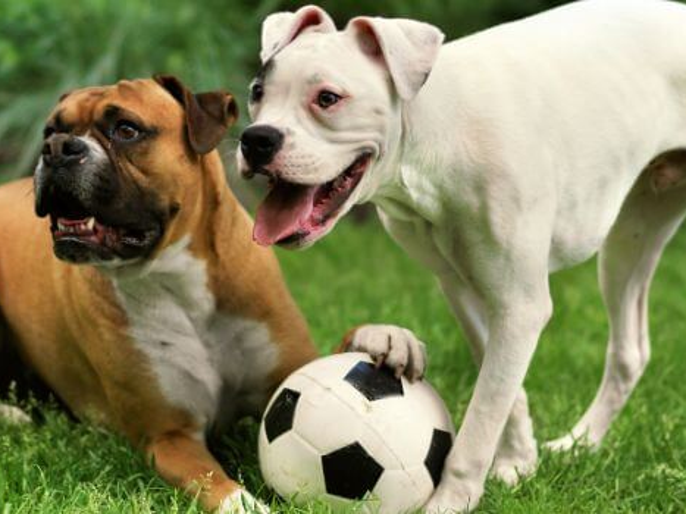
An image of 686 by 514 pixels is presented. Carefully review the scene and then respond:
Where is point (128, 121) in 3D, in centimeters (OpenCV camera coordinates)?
(-50, -32, 361)

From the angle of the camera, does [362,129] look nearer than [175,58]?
Yes

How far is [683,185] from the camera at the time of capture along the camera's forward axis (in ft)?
13.3

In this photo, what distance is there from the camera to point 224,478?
3.74 meters

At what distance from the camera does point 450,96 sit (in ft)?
11.1

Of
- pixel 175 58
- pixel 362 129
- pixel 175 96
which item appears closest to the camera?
pixel 362 129

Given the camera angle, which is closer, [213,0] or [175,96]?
[175,96]

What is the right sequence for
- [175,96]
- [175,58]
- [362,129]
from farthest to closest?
[175,58] > [175,96] > [362,129]

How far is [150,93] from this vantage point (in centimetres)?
373

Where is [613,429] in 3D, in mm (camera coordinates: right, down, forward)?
(771, 493, 4387)

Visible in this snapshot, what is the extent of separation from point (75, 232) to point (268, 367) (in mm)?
681

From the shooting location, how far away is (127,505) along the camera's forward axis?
3528 millimetres

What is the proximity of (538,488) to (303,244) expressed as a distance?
102 cm

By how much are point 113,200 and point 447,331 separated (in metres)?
2.27

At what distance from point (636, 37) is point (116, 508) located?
1663mm

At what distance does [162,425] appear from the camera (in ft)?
12.9

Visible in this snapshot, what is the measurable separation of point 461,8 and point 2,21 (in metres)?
2.52

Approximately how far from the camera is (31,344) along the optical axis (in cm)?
443

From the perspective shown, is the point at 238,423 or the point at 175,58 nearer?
the point at 238,423

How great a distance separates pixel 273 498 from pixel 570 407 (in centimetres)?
132

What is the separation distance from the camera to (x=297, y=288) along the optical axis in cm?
631

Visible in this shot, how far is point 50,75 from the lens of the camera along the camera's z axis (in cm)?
841

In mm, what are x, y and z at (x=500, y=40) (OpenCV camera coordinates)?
(366, -504, 3585)
